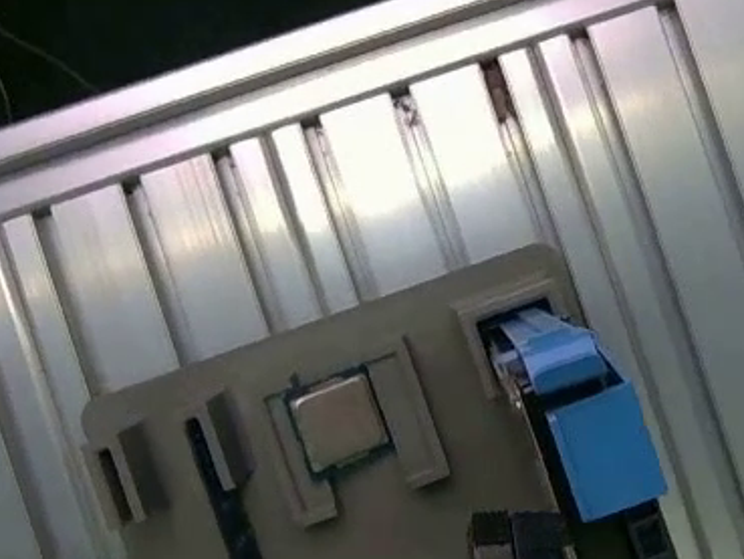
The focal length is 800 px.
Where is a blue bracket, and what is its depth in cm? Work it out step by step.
Pixel: (593, 414)
Edge pixels: (550, 425), (627, 382)
Apparent span = √((627 - 550)² + (425 - 382)²) = 88 px
Actual span ≈ 2.0 cm
Depth = focal length × actual span / apparent span = 800 × 2.0 / 88 = 18.2 cm
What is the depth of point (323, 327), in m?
0.329
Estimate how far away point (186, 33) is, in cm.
117.2
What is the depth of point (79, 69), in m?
1.169
